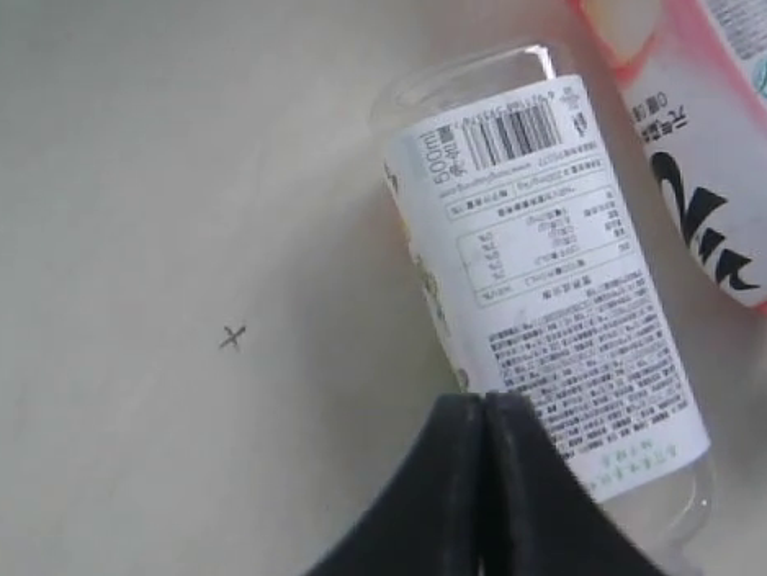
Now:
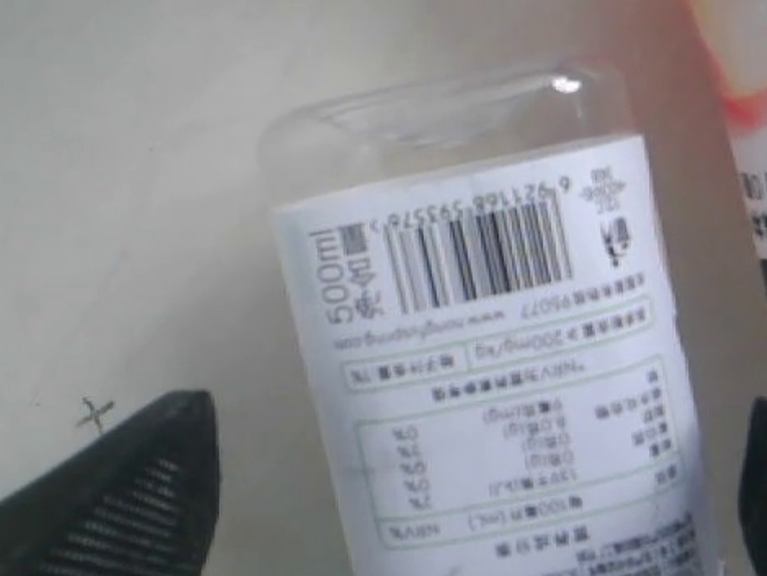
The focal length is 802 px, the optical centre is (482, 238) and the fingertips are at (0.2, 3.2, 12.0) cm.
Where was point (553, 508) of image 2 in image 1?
[570, 267]
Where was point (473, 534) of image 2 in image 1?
[529, 288]
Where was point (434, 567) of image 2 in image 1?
[510, 311]
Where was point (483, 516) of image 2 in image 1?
[533, 277]
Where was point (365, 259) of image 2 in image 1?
[453, 143]
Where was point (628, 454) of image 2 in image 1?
[604, 234]
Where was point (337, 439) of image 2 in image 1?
[443, 254]
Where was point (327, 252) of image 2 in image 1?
[431, 144]
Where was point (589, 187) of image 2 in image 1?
[563, 96]
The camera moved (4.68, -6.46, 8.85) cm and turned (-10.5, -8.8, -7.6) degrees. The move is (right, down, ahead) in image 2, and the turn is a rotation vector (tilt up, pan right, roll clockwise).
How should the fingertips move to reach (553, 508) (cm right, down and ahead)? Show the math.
In image 1: (570, 267)
Lens distortion: small
With the camera's turn undone = (570, 267) rotated by (10.5, 8.8, 7.6) degrees = (704, 138)
Parallax in y = 138 − 508 = -370 px
Pixels from centre = 138 − 238 = -100 px
Depth = (focal length × move down − pixels from centre × move ahead) / parallax = (802 × (-6.46) − (-100) × 8.85) / (-370) = (-5180.92 − (-885)) / (-370) = -4295.92 / (-370) = 11.6 cm
Right of the camera = (x − centre x) × depth / focal length = (553 − 482) × 11.6 / 802 = 1.0 cm
Down from the camera = (y − centre y) × depth / focal length = (508 − 238) × 11.6 / 802 = 3.9 cm
From the fingertips = (right, down, depth) − fingertips = (1.0, 3.9, 11.6) − (0.2, 3.2, 12.0) = (0.8, 0.7, -0.4) cm
Between the fingers? yes
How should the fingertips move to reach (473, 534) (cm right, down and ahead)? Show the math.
In image 1: (529, 288)
Lens distortion: small
With the camera's turn undone = (529, 288) rotated by (10.5, 8.8, 7.6) degrees = (658, 154)
Parallax in y = 154 − 534 = -380 px
Pixels from centre = 154 − 238 = -84 px
Depth = (focal length × move down − pixels from centre × move ahead) / parallax = (802 × (-6.46) − (-84) × 8.85) / (-380) = (-5180.92 − (-743.4)) / (-380) = -4437.52 / (-380) = 11.7 cm
Right of the camera = (x − centre x) × depth / focal length = (473 − 482) × 11.7 / 802 = -0.1 cm
Down from the camera = (y − centre y) × depth / focal length = (534 − 238) × 11.7 / 802 = 4.3 cm
From the fingertips = (right, down, depth) − fingertips = (-0.1, 4.3, 11.7) − (0.2, 3.2, 12.0) = (-0.3, 1.1, -0.3) cm
Between the fingers? yes
